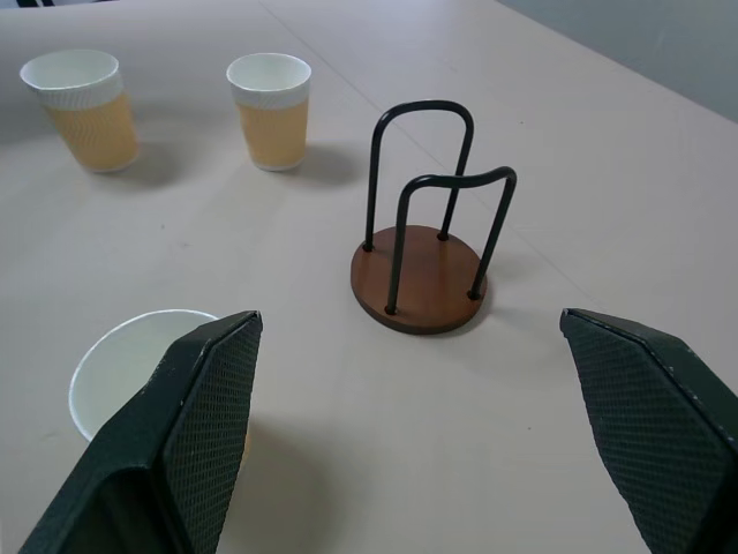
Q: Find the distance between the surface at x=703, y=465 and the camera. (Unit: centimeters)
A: Around 6.2 centimeters
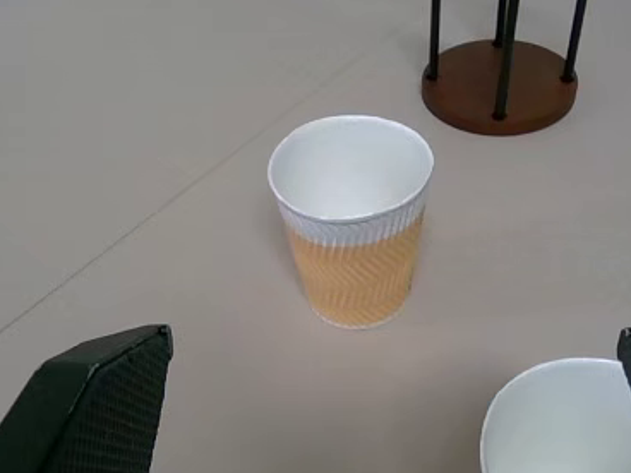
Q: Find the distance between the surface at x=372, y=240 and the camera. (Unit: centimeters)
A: Around 28.1 centimeters
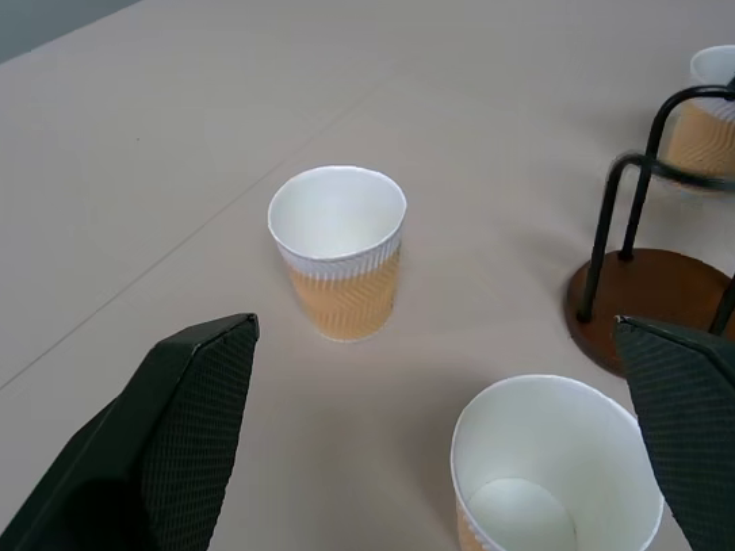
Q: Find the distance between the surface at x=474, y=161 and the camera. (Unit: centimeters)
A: Around 42.5 centimeters
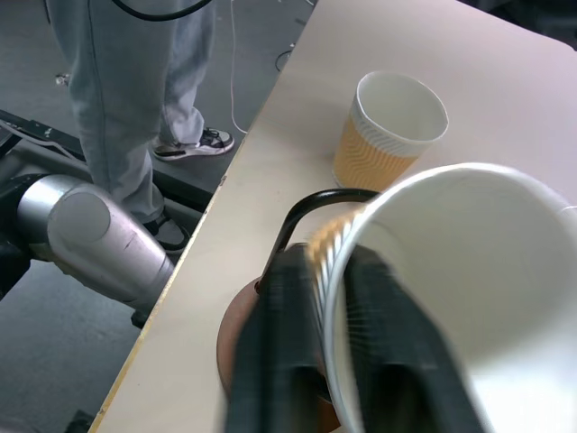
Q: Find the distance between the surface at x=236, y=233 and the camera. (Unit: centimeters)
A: Around 26.7 centimeters
